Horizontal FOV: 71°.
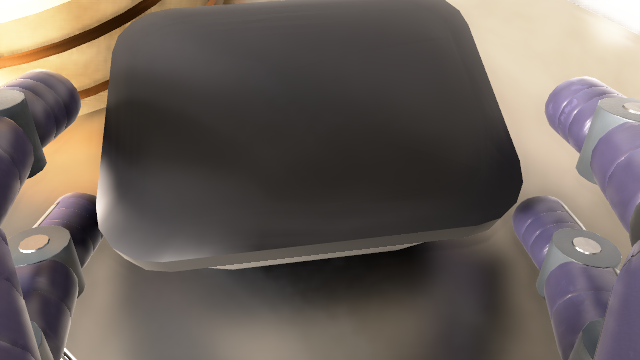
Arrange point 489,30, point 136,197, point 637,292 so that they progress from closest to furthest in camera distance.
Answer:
point 637,292 < point 136,197 < point 489,30

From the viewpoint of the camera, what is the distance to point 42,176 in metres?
0.198

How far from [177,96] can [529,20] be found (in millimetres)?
202

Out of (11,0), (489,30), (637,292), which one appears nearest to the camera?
(637,292)

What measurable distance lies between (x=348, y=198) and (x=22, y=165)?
0.082 metres

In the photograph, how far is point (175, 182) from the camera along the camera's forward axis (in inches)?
5.19

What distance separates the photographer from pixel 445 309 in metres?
0.176

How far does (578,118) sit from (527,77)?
115mm

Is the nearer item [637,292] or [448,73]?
[637,292]

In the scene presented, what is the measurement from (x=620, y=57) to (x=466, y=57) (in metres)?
0.136

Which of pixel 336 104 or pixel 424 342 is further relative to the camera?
pixel 424 342

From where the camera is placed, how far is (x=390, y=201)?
5.16 inches

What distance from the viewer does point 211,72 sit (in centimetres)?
15.1

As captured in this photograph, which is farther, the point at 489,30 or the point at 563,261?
the point at 489,30

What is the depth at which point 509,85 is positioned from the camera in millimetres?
228

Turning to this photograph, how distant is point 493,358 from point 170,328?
0.402 ft

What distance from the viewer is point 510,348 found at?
0.170 meters

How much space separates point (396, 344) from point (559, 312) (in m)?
0.065

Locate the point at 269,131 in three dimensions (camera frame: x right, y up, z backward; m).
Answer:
(-0.016, 0.015, -0.141)

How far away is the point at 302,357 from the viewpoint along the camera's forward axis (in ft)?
0.547

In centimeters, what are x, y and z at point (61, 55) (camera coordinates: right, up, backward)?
(-10.3, 5.0, -17.9)

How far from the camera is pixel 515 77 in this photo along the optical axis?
0.755ft

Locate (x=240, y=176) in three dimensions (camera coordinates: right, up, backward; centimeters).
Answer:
(-2.4, 0.1, -13.3)
